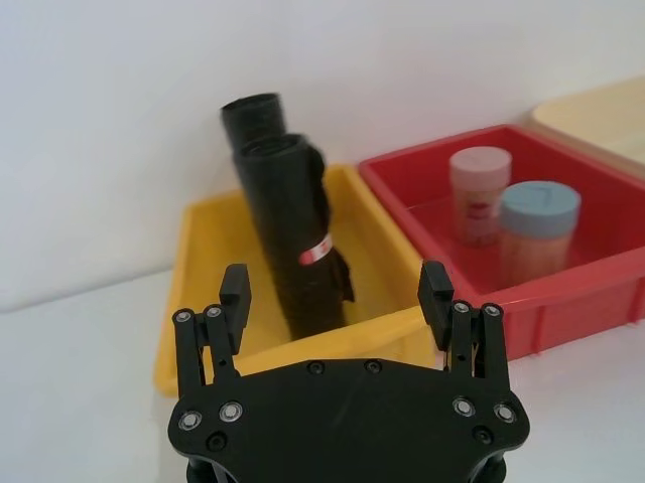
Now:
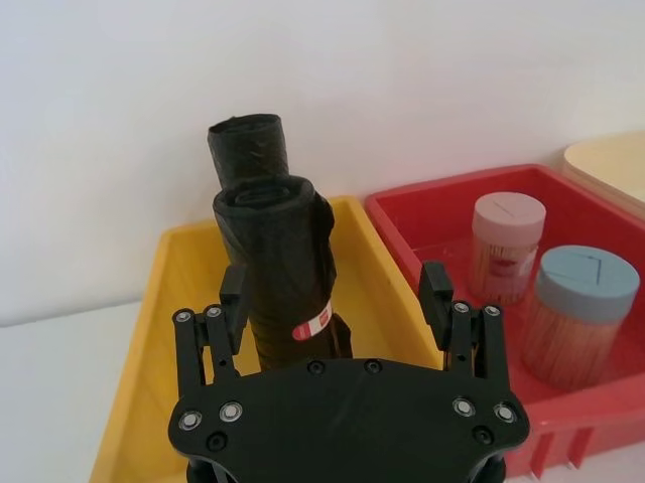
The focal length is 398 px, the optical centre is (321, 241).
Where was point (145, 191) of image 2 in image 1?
[168, 171]
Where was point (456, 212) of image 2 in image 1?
[440, 172]
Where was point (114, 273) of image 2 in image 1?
[145, 247]
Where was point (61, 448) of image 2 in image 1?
[119, 382]
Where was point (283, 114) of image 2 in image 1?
[282, 94]
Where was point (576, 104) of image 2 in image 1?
[542, 67]
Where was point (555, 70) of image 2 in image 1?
[519, 38]
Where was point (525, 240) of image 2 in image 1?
[494, 184]
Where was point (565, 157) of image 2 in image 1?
[533, 116]
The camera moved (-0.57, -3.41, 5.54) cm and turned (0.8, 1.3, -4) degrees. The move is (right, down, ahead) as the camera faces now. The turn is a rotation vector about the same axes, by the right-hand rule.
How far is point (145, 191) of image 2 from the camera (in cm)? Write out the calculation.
In image 1: (168, 171)
Lens distortion: small
Without the rotation = (168, 171) rotated by (-0.8, -1.3, 4) degrees = (163, 165)
Shift in y = 165 - 191 = -26 px
Pixels from centre = 165 - 241 = -76 px
Depth = (focal length × move down - pixels from centre × move ahead) / shift = (398 × (-3.41) - (-76) × 5.54) / (-26) = (-1357.18 - (-421.04)) / (-26) = -936.14 / (-26) = 36.0 cm
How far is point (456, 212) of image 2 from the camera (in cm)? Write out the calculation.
In image 1: (440, 172)
Lens distortion: small
Without the rotation = (440, 172) rotated by (-0.8, -1.3, 4) degrees = (434, 186)
Shift in y = 186 - 212 = -26 px
Pixels from centre = 186 - 241 = -55 px
Depth = (focal length × move down - pixels from centre × move ahead) / shift = (398 × (-3.41) - (-55) × 5.54) / (-26) = (-1357.18 - (-304.7)) / (-26) = -1052.48 / (-26) = 40.5 cm
